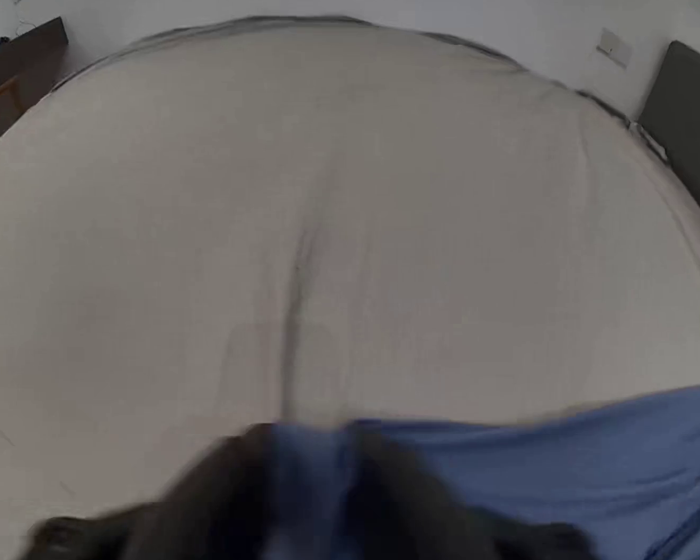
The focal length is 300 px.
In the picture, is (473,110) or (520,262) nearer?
(520,262)

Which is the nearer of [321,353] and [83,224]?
[321,353]

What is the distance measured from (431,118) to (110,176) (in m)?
0.336

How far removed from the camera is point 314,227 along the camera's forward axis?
18.1 cm

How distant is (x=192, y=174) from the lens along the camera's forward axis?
21.0cm

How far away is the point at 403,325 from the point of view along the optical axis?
14.8 centimetres

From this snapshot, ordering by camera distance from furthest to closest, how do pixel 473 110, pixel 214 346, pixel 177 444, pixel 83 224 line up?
1. pixel 473 110
2. pixel 83 224
3. pixel 214 346
4. pixel 177 444

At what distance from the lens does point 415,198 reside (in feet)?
0.683

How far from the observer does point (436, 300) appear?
158mm

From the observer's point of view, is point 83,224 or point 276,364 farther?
point 83,224

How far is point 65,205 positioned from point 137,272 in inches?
6.04

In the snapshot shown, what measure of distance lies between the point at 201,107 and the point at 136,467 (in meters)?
0.370

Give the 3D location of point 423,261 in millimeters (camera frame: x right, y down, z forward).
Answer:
(43, -11, 173)

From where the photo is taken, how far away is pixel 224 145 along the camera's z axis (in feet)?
0.780

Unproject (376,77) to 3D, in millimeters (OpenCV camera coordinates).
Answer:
(47, -302, 387)

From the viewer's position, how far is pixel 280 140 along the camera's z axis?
24.5cm

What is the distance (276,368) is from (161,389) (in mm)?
56

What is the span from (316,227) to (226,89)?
313 mm

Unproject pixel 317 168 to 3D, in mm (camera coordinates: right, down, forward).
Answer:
(-23, -86, 220)

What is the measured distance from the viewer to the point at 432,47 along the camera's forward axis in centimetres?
64.3

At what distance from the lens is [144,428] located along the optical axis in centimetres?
10.1

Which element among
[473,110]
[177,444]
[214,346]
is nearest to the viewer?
[177,444]

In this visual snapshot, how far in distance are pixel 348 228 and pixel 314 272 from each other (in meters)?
0.040
